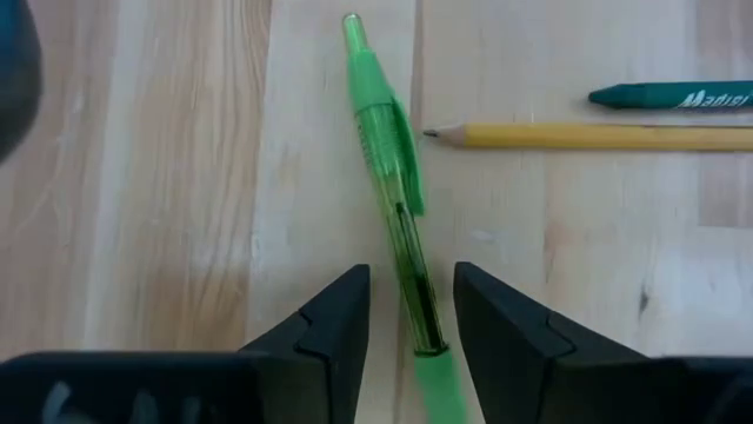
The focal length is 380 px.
Measured left/right from the fingertips, the dark green crayon located at 672,94 sits 0.08 metres to the right.
Measured left/right from the fingertips, the yellow wooden pencil located at 588,138 sits 0.05 metres to the right.
Looking down the gripper's axis, the fingertips are behind the yellow wooden pencil located at 588,138 by 0.02 metres.
Measured at the fingertips, my distance to the translucent green plastic pen located at 394,190 is 0.03 metres.
